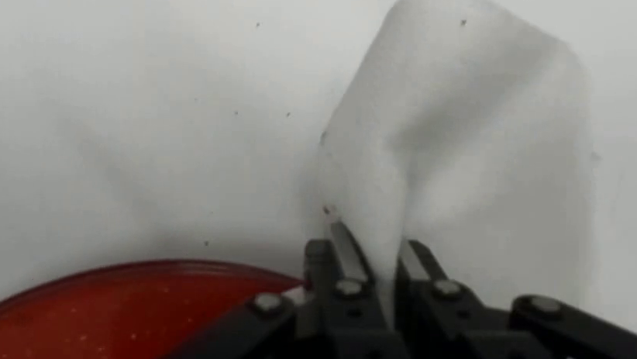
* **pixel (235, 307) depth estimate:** 0.121 m
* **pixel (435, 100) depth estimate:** 0.162 m
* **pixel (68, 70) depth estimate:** 0.202 m
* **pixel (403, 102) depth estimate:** 0.159 m
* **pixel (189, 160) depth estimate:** 0.214 m
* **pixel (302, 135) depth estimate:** 0.229 m
